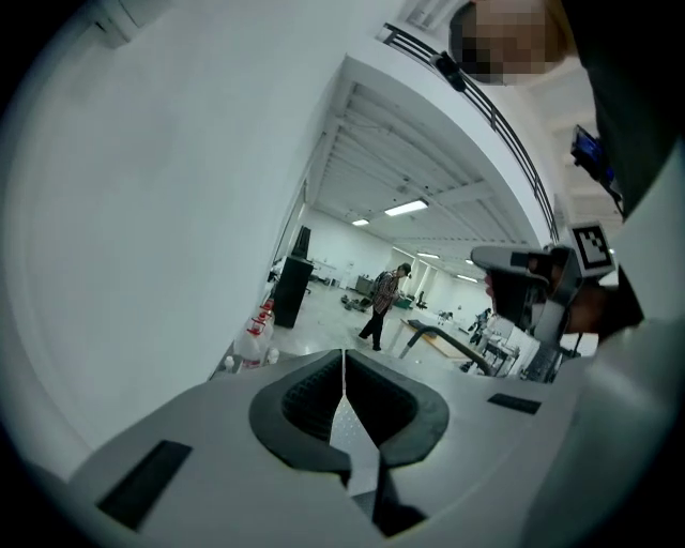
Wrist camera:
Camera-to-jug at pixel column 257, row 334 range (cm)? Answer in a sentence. The jug at pixel column 257, row 334 has a depth from the camera of 122 cm.
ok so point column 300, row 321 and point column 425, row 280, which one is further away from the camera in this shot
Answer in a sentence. Measured from the camera, the farther of point column 300, row 321 and point column 425, row 280 is point column 425, row 280.
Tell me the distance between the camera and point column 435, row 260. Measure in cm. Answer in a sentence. The range from the camera to point column 435, row 260 is 534 cm.
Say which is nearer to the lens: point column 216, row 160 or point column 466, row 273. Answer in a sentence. Of point column 216, row 160 and point column 466, row 273, the one in front from the camera's view is point column 216, row 160.
